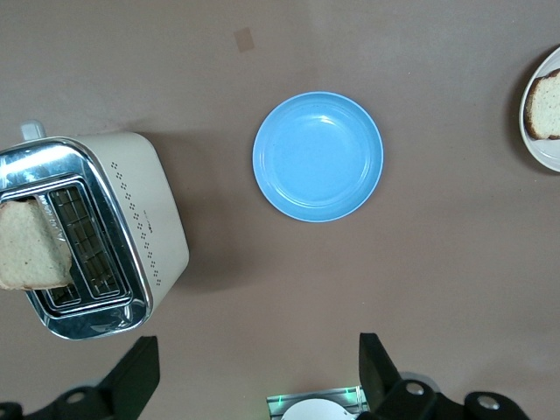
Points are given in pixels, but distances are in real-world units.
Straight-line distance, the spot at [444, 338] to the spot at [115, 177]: 24.0 in.
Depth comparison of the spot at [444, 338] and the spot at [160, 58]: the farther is the spot at [444, 338].
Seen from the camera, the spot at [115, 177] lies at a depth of 15.7 in.
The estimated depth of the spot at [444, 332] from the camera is 24.4 in.
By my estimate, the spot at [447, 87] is 19.9 in from the camera.
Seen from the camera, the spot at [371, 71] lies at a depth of 19.8 in.
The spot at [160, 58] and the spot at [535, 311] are 30.0 in apart.
